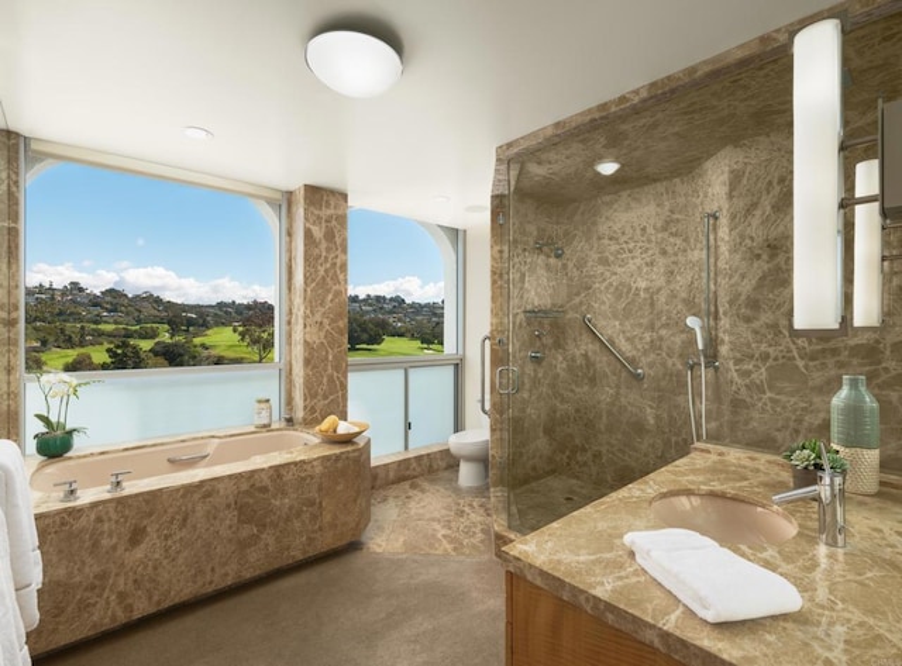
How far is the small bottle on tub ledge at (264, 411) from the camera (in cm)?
318.2
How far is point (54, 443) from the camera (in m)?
2.410
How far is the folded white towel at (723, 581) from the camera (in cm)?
76.4
